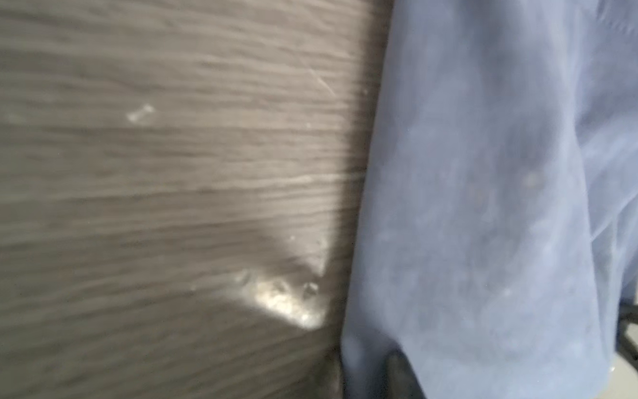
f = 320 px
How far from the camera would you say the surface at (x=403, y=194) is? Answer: I'd say 85 mm.
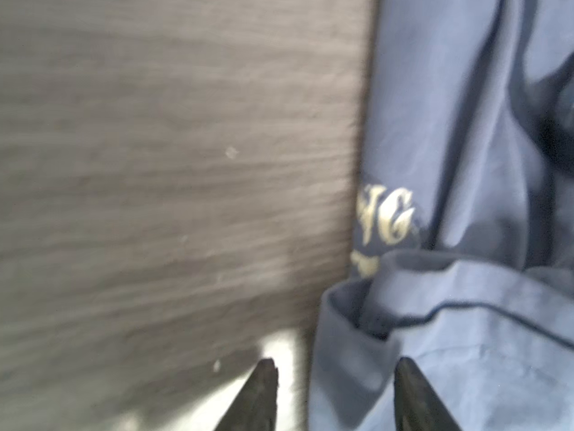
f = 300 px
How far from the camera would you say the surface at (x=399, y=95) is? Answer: I'd say 95 mm.
